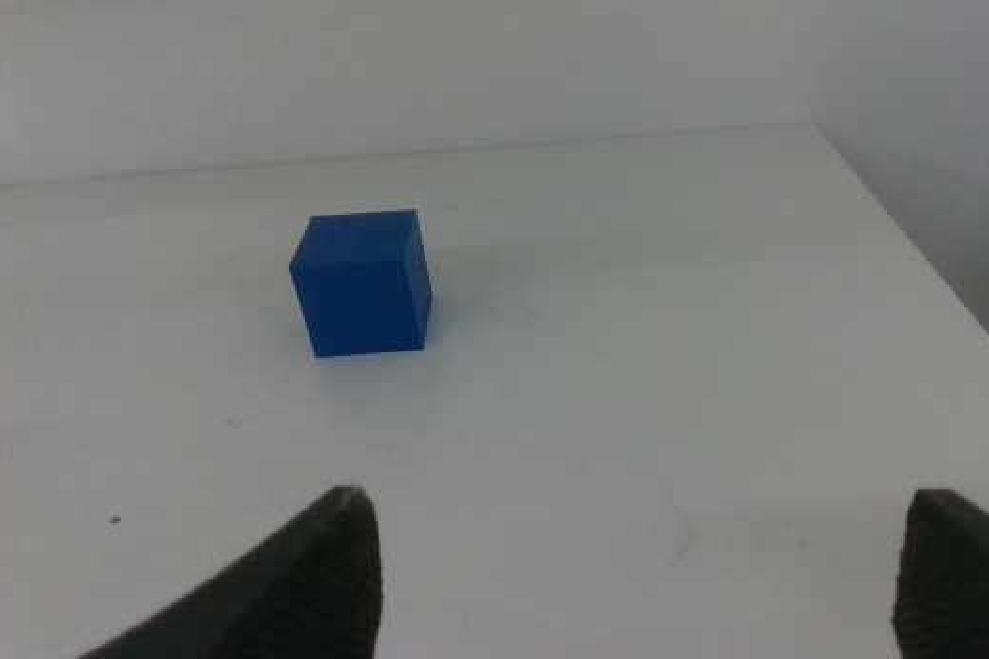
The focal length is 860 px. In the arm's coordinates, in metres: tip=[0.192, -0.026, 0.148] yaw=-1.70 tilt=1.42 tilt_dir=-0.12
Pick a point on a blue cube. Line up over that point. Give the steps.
Blue cube: pixel (359, 282)
Going straight down, the gripper lands: below the picture
Offset right in the picture ≈ -0.117 m
Offset up in the picture ≈ 0.260 m
Picture right, in the arm's axes = (cos(yaw), sin(yaw)) = (cos(-1.70), sin(-1.70)) = (-0.129, -0.992)
Picture up, in the arm's axes = (-sin(yaw), cos(yaw)) = (0.992, -0.129)
Move = offset right × picture right + offset up × picture up = -0.117 × (-0.129, -0.992) + 0.260 × (0.992, -0.129) = (0.273, 0.083) m
Target = tip + move = (0.192, -0.026) + (0.273, 0.083) = (0.465, 0.057) m
Distance to move = √(0.273² + 0.083²) = 0.285 m
Lined up before the move (within 0.02 m)? 0.285 ≥ 0.02, so no
